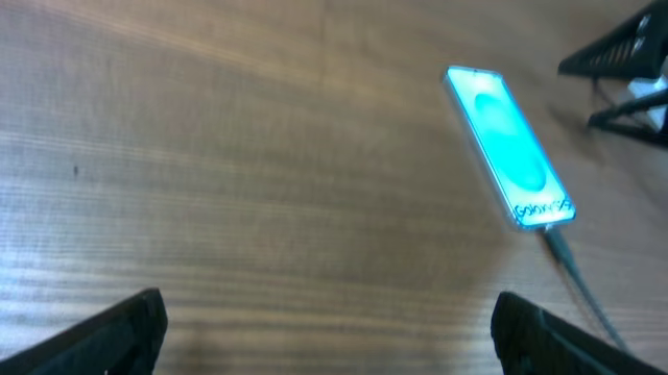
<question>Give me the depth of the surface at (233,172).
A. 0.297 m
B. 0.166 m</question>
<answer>B</answer>
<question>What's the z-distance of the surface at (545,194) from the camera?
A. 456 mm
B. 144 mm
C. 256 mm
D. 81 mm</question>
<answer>C</answer>
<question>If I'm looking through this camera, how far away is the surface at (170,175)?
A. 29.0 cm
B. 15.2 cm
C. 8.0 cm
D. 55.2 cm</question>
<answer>B</answer>
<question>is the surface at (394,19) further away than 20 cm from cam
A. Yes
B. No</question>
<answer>A</answer>
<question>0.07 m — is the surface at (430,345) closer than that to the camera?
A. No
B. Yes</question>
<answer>A</answer>
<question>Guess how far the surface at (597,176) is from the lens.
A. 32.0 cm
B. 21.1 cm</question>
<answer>A</answer>
